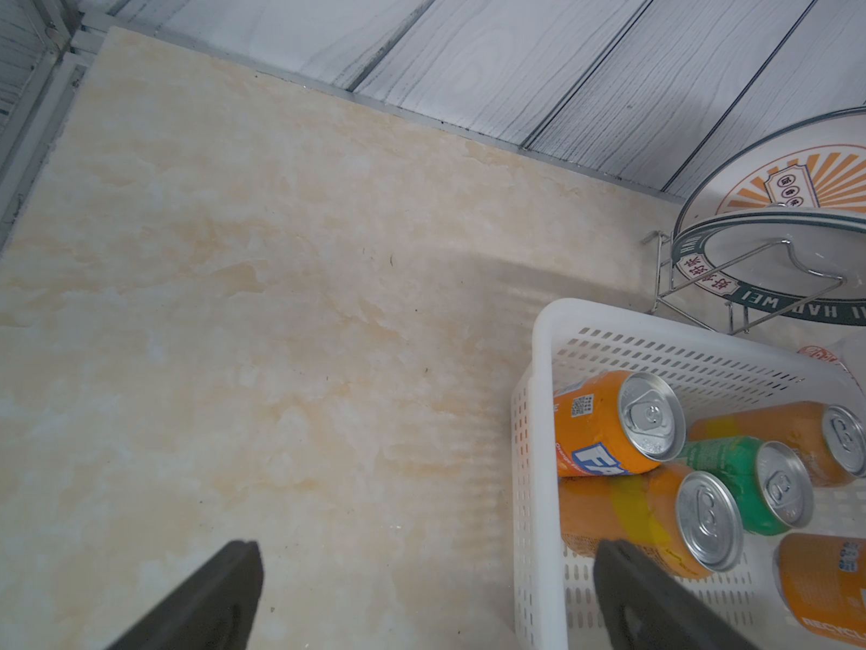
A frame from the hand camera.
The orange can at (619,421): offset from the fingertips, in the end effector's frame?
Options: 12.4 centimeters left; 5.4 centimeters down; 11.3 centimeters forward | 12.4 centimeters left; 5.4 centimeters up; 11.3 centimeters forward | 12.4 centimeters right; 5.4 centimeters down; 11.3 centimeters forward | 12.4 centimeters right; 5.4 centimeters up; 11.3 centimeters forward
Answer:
12.4 centimeters right; 5.4 centimeters down; 11.3 centimeters forward
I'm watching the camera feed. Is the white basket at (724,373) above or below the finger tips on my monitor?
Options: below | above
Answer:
above
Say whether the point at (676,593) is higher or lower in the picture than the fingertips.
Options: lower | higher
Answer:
lower
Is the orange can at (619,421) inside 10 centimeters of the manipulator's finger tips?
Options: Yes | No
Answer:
No
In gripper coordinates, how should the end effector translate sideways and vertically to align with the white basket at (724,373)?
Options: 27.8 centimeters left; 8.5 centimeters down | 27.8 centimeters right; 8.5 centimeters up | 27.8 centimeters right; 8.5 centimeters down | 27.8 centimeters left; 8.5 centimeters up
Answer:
27.8 centimeters right; 8.5 centimeters down
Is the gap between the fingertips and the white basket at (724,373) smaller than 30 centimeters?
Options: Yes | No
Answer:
No
